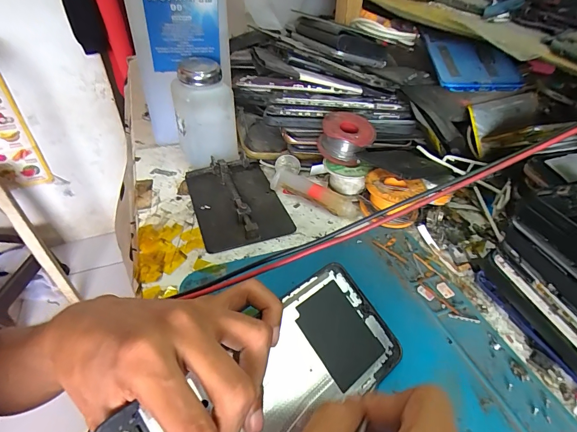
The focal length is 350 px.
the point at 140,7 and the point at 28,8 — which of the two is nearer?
the point at 140,7

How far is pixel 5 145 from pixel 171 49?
1.264m

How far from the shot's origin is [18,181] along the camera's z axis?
1335 mm

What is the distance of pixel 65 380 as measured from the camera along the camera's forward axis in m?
0.171

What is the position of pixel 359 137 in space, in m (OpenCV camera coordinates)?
(0.067, -0.074, 0.327)

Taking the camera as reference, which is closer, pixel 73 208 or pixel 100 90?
pixel 100 90

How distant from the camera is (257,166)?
38.4 cm

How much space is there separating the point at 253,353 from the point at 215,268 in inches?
4.55

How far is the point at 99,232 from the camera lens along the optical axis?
1.623 metres

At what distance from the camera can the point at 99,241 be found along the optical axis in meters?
1.641

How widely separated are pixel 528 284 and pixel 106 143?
1497 millimetres

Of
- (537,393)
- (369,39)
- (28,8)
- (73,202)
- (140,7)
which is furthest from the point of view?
(73,202)

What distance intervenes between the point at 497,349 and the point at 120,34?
136.5cm

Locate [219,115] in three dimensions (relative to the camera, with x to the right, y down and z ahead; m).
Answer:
(-0.069, -0.099, 0.343)

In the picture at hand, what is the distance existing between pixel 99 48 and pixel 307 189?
119.0cm

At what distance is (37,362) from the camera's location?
0.764ft

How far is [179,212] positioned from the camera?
0.323m

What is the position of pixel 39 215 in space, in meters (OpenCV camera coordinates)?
(-1.046, -0.001, 1.452)

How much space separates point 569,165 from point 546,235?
0.375 feet

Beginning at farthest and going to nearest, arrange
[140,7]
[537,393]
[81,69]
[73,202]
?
[73,202] → [81,69] → [140,7] → [537,393]

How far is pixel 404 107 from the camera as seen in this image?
0.358 m

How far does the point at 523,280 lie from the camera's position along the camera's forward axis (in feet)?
0.729

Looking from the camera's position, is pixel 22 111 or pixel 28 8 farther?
pixel 22 111
